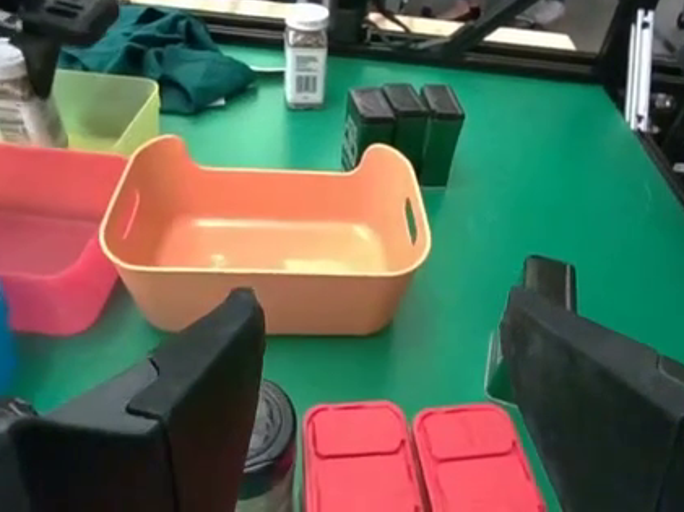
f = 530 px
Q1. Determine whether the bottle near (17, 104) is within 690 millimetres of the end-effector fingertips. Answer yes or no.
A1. yes

